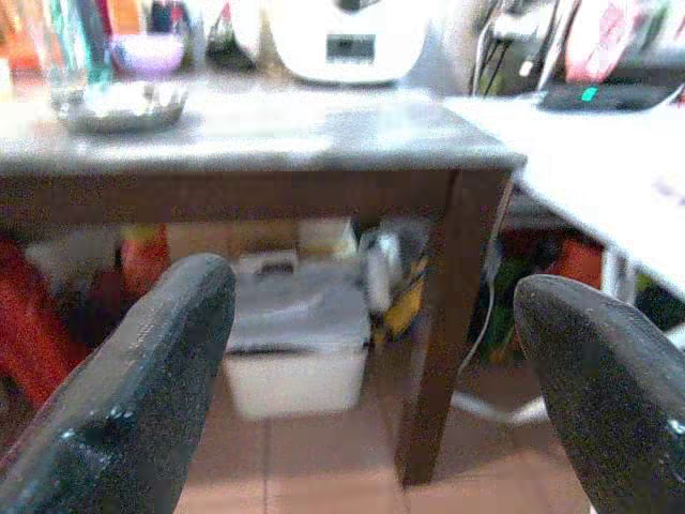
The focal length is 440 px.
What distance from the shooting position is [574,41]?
0.715 metres

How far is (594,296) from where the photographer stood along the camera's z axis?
0.083 meters

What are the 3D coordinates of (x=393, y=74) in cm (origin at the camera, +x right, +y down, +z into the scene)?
(8.6, -32.8, 78.6)

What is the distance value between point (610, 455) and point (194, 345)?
0.072 meters

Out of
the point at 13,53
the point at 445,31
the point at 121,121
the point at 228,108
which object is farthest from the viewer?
the point at 445,31

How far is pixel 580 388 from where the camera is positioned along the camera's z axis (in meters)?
0.078

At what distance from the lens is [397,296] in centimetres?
104.4

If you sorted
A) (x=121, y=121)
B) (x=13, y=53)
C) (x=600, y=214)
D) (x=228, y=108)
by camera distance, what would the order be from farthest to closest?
(x=13, y=53) > (x=228, y=108) > (x=121, y=121) > (x=600, y=214)

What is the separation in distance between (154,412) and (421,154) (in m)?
0.439

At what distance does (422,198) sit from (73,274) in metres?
0.932

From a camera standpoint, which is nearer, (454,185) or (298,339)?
(454,185)

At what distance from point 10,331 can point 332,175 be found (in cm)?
58.7

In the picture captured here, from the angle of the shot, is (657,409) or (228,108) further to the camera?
(228,108)

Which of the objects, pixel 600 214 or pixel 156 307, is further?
pixel 600 214

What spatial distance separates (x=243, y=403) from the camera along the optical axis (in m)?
0.973

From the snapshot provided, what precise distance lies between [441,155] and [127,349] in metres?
0.445

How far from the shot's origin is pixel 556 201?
451 millimetres

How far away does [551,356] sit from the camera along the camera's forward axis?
88 mm

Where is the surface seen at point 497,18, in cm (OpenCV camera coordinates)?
(30.5, -47.7, 87.0)

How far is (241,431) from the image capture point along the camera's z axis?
3.196 feet

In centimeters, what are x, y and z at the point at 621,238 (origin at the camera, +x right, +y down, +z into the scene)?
(23.2, -1.4, 36.4)

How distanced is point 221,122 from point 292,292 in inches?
19.28

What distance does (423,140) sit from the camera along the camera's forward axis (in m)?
0.508
